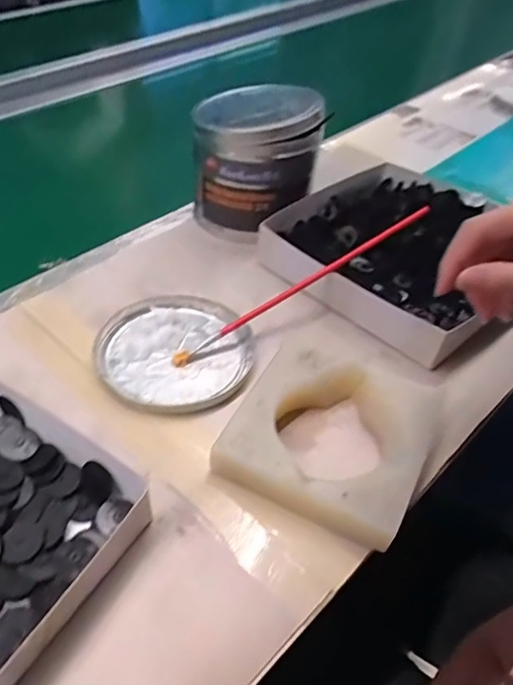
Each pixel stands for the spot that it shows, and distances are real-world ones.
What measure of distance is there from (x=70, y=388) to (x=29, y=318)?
0.101 metres

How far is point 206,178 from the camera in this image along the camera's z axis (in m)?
0.517

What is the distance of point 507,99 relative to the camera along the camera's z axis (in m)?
0.852

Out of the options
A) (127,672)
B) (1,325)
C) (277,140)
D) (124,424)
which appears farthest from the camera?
(277,140)

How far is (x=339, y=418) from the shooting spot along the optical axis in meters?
0.382

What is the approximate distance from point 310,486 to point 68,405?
0.183 metres

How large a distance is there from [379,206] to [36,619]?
1.562ft

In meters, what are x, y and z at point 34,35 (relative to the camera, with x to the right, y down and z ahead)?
(-0.577, -0.784, 1.321)

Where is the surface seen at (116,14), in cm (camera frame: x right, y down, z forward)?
(-44.0, -100.1, 161.8)

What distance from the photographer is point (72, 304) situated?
0.438 metres

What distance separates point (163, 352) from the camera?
41.4 cm

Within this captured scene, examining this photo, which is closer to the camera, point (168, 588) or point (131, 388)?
point (168, 588)

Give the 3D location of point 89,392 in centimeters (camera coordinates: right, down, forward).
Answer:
(-12.6, 3.8, 36.3)

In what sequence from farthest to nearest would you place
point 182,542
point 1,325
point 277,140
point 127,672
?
point 277,140, point 1,325, point 182,542, point 127,672

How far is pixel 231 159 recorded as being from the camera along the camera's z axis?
0.489 metres

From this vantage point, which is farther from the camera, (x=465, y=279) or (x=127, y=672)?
(x=465, y=279)

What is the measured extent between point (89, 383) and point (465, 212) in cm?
40.8

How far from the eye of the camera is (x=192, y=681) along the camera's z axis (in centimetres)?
23.7

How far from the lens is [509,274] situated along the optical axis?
29.1cm

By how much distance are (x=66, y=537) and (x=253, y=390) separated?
6.31 inches

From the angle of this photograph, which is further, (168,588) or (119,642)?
(168,588)

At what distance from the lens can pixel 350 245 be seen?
527 millimetres

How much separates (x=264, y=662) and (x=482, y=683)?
0.639 feet
